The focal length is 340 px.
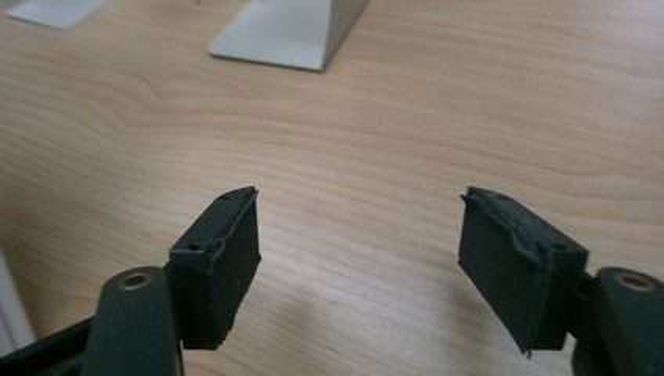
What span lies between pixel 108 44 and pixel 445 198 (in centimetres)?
25.5

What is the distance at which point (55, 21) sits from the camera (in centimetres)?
27.4

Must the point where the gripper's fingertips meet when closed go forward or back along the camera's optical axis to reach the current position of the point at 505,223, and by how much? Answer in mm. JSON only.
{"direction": "back", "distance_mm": 37}

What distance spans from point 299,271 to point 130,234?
0.259 feet

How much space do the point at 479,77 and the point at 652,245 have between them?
0.316ft

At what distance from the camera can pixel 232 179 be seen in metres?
0.15

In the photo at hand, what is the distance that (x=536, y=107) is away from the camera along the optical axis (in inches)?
5.92

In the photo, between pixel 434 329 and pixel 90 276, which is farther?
pixel 90 276

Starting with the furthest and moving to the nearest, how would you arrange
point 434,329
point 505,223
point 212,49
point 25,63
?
point 25,63, point 212,49, point 434,329, point 505,223

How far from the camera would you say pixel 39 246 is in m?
0.15

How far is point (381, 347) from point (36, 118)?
0.775ft

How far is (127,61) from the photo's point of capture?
0.23 metres

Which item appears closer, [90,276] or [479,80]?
[90,276]

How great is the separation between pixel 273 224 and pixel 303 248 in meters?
0.02

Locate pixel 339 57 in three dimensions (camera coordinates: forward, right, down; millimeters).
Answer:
(191, 4, -73)

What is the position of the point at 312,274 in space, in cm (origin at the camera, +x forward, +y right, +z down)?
(12.5, -0.7, 3.2)

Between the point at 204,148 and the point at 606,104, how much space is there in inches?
7.24

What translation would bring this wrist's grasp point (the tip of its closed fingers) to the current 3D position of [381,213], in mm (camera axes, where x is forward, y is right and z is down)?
(22, 11, 4)

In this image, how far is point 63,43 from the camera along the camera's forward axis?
25.4cm

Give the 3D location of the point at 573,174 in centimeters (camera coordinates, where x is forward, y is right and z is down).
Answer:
(13.0, 9.3, -0.5)

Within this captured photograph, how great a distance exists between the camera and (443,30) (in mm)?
190

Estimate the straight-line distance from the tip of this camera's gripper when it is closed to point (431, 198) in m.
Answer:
0.04

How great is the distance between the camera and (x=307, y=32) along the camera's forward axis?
20.6cm

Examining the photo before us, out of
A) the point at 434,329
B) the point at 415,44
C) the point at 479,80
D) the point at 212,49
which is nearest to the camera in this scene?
the point at 434,329

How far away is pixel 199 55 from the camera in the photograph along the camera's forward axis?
215 millimetres

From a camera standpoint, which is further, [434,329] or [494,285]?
[434,329]

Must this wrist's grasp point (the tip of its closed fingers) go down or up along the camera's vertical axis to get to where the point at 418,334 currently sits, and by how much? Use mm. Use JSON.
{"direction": "down", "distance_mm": 40}
